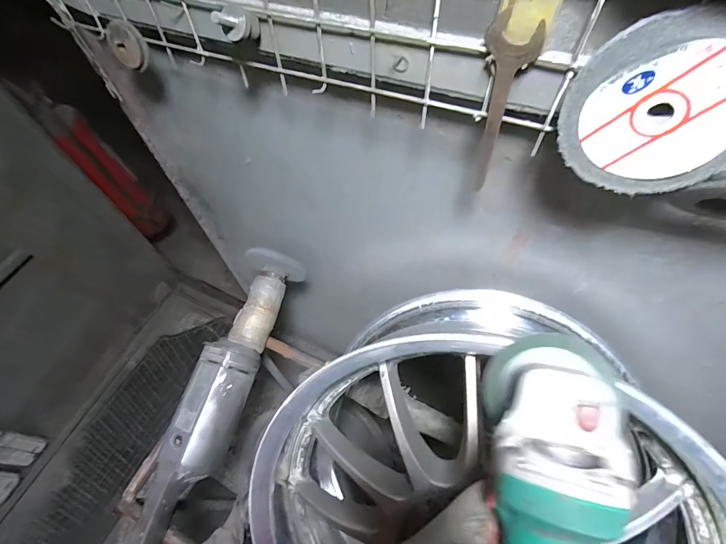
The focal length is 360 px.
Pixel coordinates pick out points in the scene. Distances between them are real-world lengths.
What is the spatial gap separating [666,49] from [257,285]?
23.04 inches

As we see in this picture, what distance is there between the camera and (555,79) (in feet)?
0.948

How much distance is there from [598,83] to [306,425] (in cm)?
42.4

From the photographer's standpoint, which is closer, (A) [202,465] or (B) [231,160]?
(A) [202,465]

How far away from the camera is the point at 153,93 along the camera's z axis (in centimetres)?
54.4

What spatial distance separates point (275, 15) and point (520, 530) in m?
0.452

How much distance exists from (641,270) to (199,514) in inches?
38.83

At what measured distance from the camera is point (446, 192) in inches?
19.26

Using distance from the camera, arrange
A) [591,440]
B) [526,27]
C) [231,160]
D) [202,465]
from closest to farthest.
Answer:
[591,440] → [526,27] → [202,465] → [231,160]

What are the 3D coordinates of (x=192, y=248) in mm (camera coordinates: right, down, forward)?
(-704, -96, 1478)

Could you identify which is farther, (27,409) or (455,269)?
(27,409)

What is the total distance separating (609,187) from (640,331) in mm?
323

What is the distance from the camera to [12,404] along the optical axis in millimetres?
1035

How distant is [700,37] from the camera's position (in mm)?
222

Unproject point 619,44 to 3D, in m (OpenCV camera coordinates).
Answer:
(0.165, -0.147, 0.238)

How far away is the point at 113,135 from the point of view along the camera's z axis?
45.02 inches

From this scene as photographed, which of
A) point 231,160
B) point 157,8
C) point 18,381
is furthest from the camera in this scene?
point 18,381

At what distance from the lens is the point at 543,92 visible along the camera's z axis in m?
0.301

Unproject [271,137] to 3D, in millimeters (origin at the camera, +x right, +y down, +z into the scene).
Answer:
(-143, -209, 562)

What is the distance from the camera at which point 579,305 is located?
0.541 metres

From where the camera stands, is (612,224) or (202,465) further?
(202,465)

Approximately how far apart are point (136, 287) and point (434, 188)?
1288mm

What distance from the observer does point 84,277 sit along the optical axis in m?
1.168
